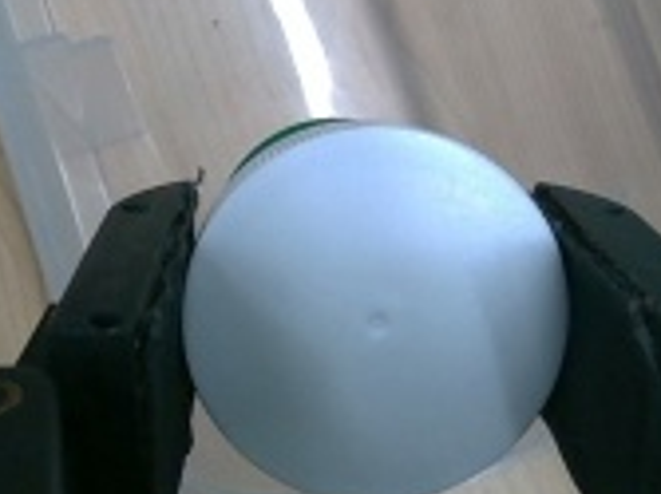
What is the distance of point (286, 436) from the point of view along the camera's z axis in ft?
0.28

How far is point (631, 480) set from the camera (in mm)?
78

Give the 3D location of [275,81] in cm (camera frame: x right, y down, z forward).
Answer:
(-1.7, -5.1, 25.9)

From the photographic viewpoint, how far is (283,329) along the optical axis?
0.279 ft

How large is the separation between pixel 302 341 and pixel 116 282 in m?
0.02

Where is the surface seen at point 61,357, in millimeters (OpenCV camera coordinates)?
(-22, 9, 71)

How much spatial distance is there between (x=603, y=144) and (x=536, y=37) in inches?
1.57

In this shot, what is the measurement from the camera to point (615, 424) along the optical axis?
0.263 ft

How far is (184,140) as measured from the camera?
0.26 m

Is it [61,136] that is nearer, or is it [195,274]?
[195,274]

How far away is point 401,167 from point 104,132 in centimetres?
18.4

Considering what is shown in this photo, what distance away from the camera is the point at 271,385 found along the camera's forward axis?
86 mm

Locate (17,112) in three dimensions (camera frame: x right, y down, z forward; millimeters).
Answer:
(-61, -26, 162)

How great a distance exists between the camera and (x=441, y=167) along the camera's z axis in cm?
8.7

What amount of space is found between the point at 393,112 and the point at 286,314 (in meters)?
0.19

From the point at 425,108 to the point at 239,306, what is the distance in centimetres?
19.1

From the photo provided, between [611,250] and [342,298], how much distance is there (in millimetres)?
27

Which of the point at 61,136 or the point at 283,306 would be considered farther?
the point at 61,136

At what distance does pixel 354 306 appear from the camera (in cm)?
8.5

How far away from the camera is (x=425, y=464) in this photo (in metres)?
0.09

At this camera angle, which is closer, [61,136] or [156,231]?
[156,231]
